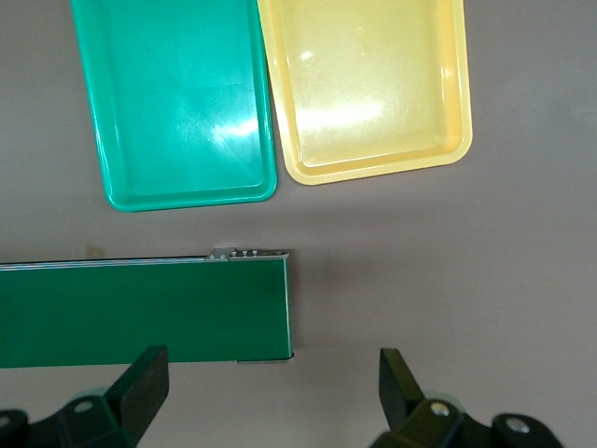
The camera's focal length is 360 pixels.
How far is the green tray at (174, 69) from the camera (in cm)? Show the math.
True size: about 25.1 cm
Edge pixels: (91, 107), (267, 91)
Size in pixels = sqrt((267 - 91)^2 + (107 - 91)^2) = 177 px
Distance from the camera = focal length * true size / size in pixels = 360 * 25.1 / 177 = 51.1 cm
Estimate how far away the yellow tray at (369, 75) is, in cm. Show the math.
True size: about 26.5 cm
Edge pixels: (273, 93), (468, 79)
Size in pixels = sqrt((468 - 273)^2 + (93 - 79)^2) = 196 px
Distance from the camera = focal length * true size / size in pixels = 360 * 26.5 / 196 = 48.7 cm
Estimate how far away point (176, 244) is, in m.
0.56
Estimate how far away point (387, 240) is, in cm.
55.7
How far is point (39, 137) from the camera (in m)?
0.54
